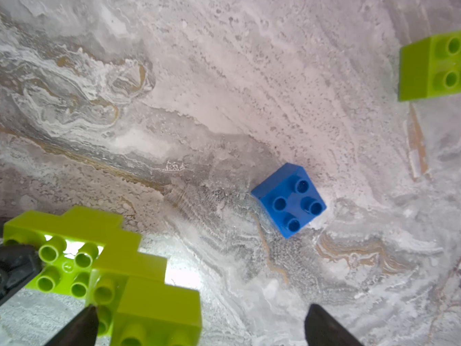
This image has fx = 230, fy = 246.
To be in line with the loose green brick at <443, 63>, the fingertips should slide 139 millimetres right.
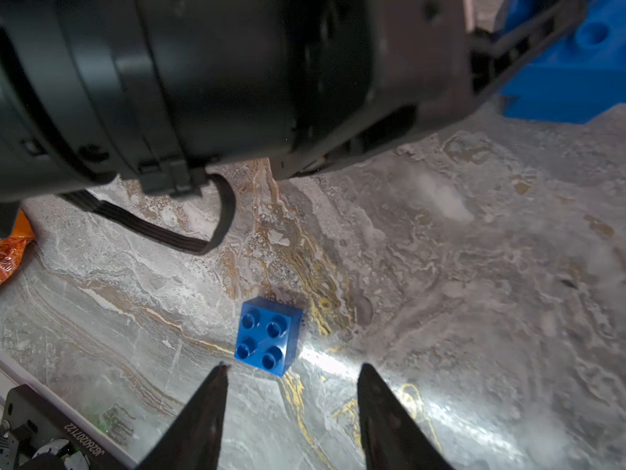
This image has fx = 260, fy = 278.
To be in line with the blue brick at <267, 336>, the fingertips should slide 13 millimetres left.
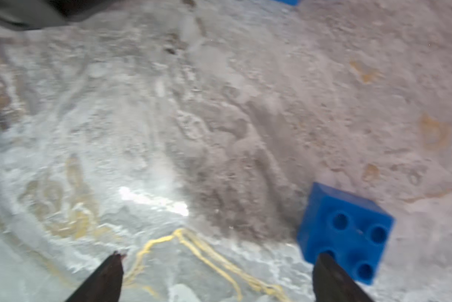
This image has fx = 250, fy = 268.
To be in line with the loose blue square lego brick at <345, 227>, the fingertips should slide 57 millimetres right.
